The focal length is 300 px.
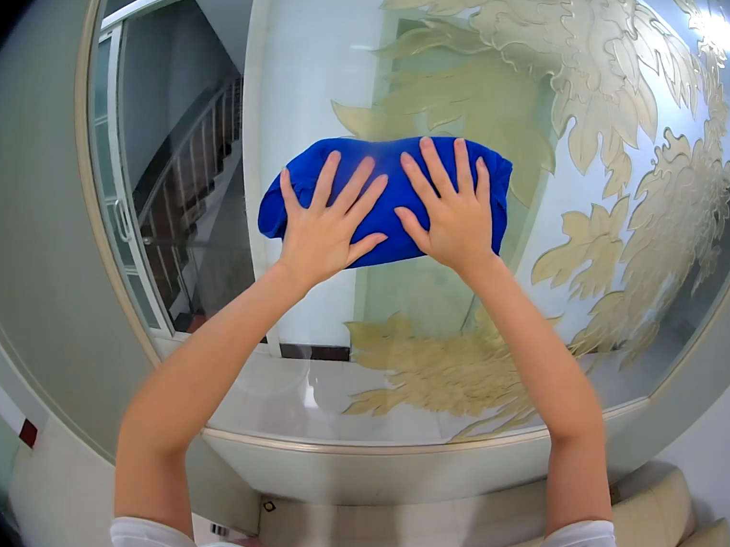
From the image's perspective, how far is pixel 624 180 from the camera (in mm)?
298

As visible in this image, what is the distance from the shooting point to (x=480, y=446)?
738 millimetres

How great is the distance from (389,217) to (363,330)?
116.5cm

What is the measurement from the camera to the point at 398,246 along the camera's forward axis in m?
0.347

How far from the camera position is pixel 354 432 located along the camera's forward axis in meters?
1.520

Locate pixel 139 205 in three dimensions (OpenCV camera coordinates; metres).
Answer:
(-1.635, -0.491, 1.635)

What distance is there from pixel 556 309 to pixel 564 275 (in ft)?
0.227

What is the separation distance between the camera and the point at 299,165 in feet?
0.973

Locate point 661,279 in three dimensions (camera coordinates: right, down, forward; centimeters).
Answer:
(63.9, 0.8, 39.5)

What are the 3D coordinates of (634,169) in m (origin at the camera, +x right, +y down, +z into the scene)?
(0.401, -0.163, 0.285)

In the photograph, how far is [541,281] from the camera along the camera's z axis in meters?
0.405

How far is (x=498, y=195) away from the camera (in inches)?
12.11

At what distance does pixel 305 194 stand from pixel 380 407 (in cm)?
47.8

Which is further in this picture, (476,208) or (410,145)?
(476,208)

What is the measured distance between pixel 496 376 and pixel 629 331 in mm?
378

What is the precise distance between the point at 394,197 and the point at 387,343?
3.852ft

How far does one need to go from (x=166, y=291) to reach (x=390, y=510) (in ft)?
7.300

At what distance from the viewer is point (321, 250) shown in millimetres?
330

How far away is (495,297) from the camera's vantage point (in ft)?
1.016
